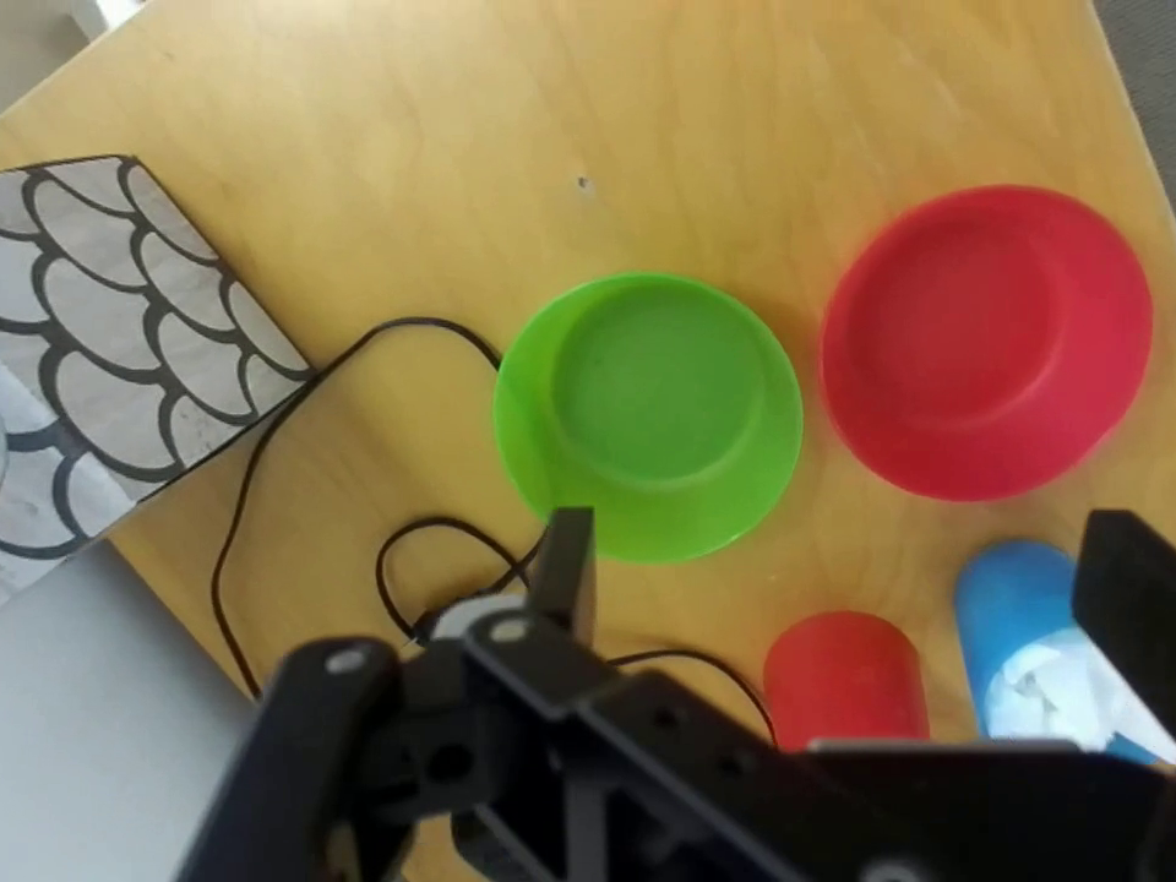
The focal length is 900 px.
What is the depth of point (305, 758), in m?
0.091
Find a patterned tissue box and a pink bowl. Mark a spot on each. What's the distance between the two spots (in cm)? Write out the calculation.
Patterned tissue box: at (92, 317), depth ≈ 29.8 cm
Pink bowl: at (981, 344), depth ≈ 37.0 cm
Difference in the image plane ≈ 32.0 cm
Depth difference = 37.0 − 29.8 = 7.2 cm
Straight-line distance = √(difference in the image plane² + depth difference²) = √(32.0² + 7.2²) = 32.8 cm
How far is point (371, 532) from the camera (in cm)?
42.0
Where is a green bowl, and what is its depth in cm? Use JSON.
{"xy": [648, 417], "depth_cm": 39.0}
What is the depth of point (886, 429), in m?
0.371
